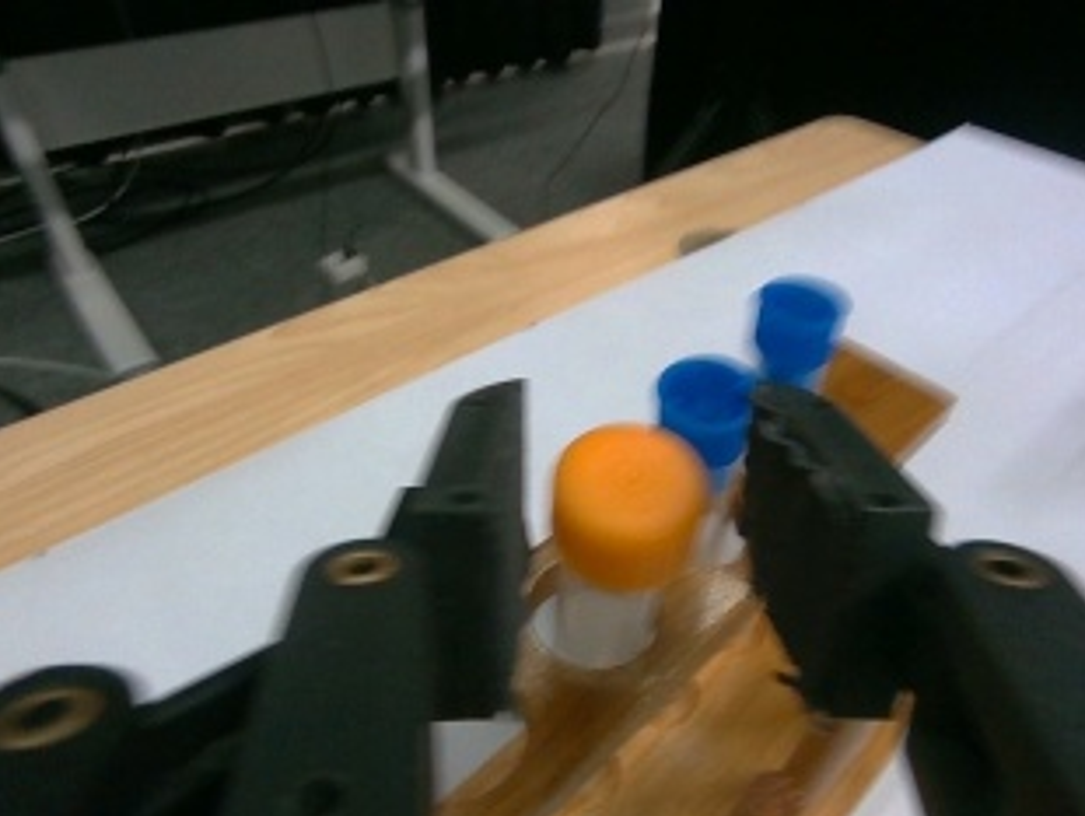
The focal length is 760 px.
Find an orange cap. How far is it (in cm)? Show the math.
Pixel: (631, 492)
Edge pixels: (631, 425), (631, 590)
Size in pixels = 590 − 425 = 165 px
Actual size ≈ 1.9 cm
Distance = focal length × actual size / size in pixels = 760 × 1.9 / 165 = 8.8 cm
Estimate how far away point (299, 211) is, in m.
1.688
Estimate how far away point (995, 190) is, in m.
0.469
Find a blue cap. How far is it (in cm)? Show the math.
Pixel: (799, 302)
Edge pixels: (758, 323), (834, 336)
Size in pixels = √((834 − 758)² + (336 − 323)²) = 77 px
Actual size ≈ 1.4 cm
Distance = focal length × actual size / size in pixels = 760 × 1.4 / 77 = 13.8 cm
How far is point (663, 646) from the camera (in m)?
0.122
